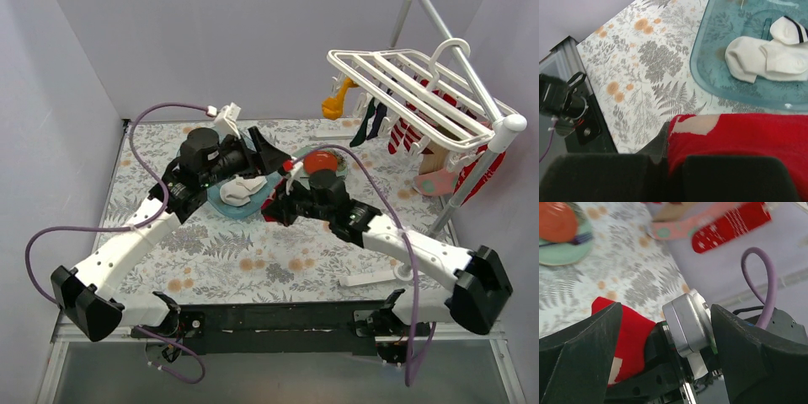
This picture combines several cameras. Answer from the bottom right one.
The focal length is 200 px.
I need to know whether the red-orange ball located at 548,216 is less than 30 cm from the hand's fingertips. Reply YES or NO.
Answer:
NO
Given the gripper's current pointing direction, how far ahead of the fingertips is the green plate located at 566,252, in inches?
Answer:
10.3 in
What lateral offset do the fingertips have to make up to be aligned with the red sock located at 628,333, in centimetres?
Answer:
3.6 cm to the left
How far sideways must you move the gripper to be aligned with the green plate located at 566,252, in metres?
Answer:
0.233 m to the left
